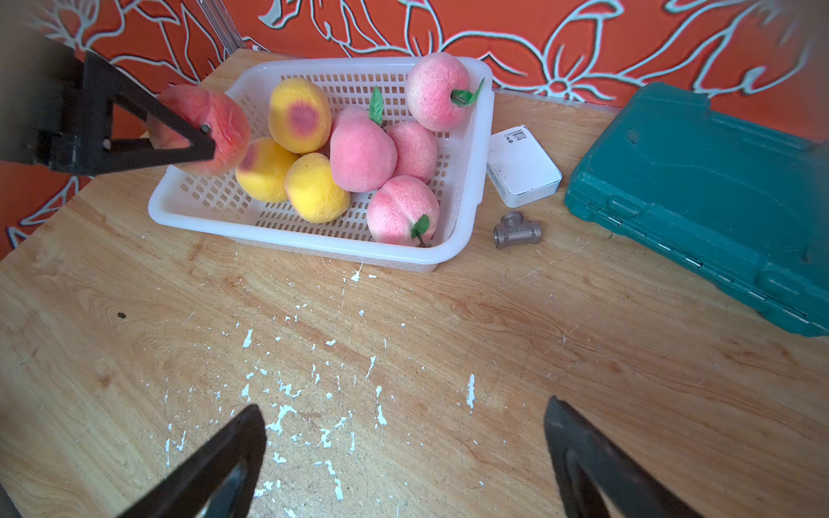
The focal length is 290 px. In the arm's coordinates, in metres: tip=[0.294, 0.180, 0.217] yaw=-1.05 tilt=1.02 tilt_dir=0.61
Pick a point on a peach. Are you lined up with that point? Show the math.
Peach: pixel (404, 198)
Where the gripper would land if it went straight down: (438, 436)
Error right in the image: about -0.022 m
Error up in the image: about 0.196 m
Image right, in the arm's axes = (cos(yaw), sin(yaw)) = (cos(-1.05), sin(-1.05)) = (0.498, -0.867)
Image up, in the arm's axes = (-sin(yaw), cos(yaw)) = (0.867, 0.498)
Move = error right * image right + error up * image up = -0.022 * (0.498, -0.867) + 0.196 * (0.867, 0.498) = (0.159, 0.117) m
Goal = tip + move = (0.294, 0.180) + (0.159, 0.117) = (0.453, 0.297) m
Length of the move = sqrt(0.159^2 + 0.117^2) = 0.197 m
Lined up (within 0.02 m)? 0.197 >= 0.02, so no
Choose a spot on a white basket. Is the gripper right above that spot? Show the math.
White basket: pixel (203, 203)
Where the gripper would land if it went straight down: (438, 436)
Error right in the image: about -0.278 m
Error up in the image: about 0.230 m
Image right, in the arm's axes = (cos(yaw), sin(yaw)) = (cos(-1.05), sin(-1.05)) = (0.498, -0.867)
Image up, in the arm's axes = (-sin(yaw), cos(yaw)) = (0.867, 0.498)
Move = error right * image right + error up * image up = -0.278 * (0.498, -0.867) + 0.230 * (0.867, 0.498) = (0.061, 0.356) m
Goal = tip + move = (0.294, 0.180) + (0.061, 0.356) = (0.355, 0.536) m
Length of the move = sqrt(0.061^2 + 0.356^2) = 0.361 m
Lined up (within 0.02 m)? 0.361 >= 0.02, so no
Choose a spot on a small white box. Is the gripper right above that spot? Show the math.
Small white box: pixel (522, 171)
Where the gripper would land if it went straight down: (438, 436)
Error right in the image: about 0.121 m
Error up in the image: about 0.267 m
Image right, in the arm's axes = (cos(yaw), sin(yaw)) = (cos(-1.05), sin(-1.05)) = (0.498, -0.867)
Image up, in the arm's axes = (-sin(yaw), cos(yaw)) = (0.867, 0.498)
Move = error right * image right + error up * image up = 0.121 * (0.498, -0.867) + 0.267 * (0.867, 0.498) = (0.292, 0.028) m
Goal = tip + move = (0.294, 0.180) + (0.292, 0.028) = (0.586, 0.208) m
Length of the move = sqrt(0.292^2 + 0.028^2) = 0.293 m
Lined up (within 0.02 m)? 0.293 >= 0.02, so no
